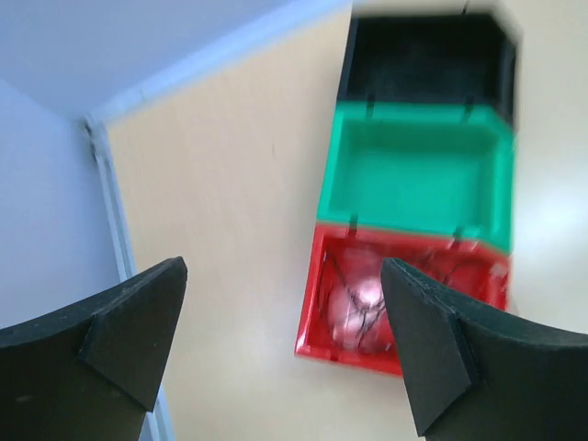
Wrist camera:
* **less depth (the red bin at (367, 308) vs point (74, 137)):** The red bin at (367, 308).
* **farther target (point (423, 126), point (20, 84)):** Point (20, 84).
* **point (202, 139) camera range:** 0.503 m.
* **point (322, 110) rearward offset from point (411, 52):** 0.071 m.
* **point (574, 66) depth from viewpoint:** 0.417 m.
